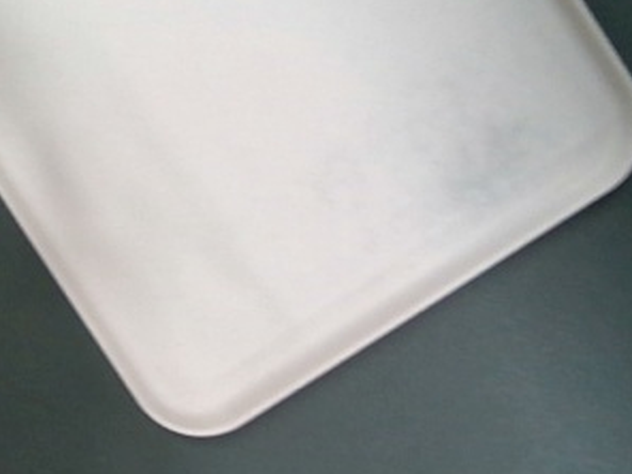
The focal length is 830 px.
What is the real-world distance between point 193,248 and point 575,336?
0.184 metres

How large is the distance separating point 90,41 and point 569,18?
0.220 meters

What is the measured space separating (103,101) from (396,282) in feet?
0.531

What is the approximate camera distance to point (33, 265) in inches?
15.02

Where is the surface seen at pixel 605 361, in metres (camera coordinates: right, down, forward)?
(0.134, 0.059, 0.404)

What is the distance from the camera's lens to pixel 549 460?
15.99 inches

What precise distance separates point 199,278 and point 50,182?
8.4 cm

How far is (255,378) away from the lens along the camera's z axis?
1.285 ft

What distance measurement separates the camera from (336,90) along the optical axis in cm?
38.7

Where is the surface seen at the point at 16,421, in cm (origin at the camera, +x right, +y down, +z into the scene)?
(-14.7, 9.0, 38.6)

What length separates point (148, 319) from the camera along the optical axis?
1.266 feet

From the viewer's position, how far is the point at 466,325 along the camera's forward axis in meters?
0.399

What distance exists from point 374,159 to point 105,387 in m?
0.168

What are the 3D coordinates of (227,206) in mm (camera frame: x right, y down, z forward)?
(-43, -15, 386)

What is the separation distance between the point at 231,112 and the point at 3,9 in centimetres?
11.8

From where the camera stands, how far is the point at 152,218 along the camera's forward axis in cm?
38.3

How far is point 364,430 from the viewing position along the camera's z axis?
15.70 inches

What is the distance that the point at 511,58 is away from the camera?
0.391 metres
